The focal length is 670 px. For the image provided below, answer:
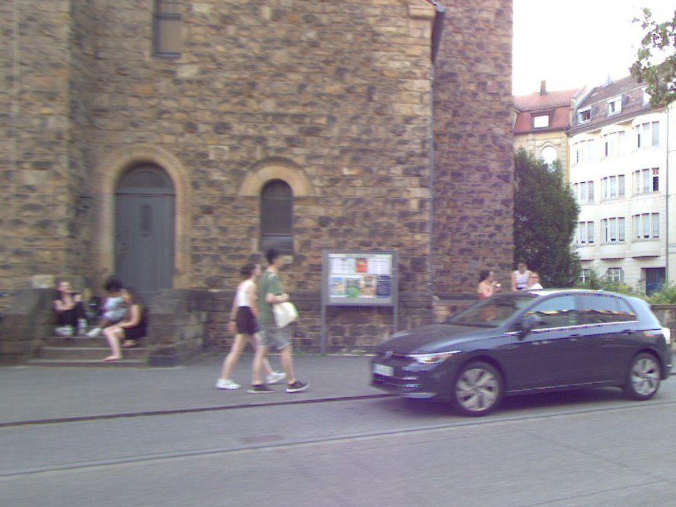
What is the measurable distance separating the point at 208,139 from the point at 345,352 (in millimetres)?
4882

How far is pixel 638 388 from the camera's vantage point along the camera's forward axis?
8448mm

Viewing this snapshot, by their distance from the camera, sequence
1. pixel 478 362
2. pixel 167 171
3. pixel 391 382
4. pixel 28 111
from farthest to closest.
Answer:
pixel 167 171 > pixel 28 111 > pixel 391 382 > pixel 478 362

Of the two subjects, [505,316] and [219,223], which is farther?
[219,223]

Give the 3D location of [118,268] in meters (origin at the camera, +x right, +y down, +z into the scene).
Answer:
(-4.27, 0.31, 14.29)

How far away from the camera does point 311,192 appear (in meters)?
13.8

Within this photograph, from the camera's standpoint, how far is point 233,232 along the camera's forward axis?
1384 cm

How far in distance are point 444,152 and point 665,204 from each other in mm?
39765

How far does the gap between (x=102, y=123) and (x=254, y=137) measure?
2.89 meters

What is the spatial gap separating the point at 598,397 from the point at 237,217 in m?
8.13

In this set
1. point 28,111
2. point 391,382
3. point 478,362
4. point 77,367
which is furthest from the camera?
point 28,111

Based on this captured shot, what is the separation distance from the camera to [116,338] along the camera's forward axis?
12.2 metres

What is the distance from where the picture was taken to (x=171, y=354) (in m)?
11.8

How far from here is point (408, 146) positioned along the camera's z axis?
45.2 feet

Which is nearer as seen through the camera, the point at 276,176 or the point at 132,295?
the point at 132,295

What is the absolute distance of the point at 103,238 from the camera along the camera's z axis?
14.2 metres

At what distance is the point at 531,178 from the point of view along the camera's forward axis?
68.6 feet

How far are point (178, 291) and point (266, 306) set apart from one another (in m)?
3.65

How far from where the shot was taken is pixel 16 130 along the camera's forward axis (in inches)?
518

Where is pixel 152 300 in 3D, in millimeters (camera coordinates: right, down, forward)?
(-2987, 750, 11766)

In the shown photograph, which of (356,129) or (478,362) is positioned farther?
(356,129)

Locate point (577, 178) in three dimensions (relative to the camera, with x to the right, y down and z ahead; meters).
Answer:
(21.60, -6.55, 58.54)

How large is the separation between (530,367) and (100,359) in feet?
23.6
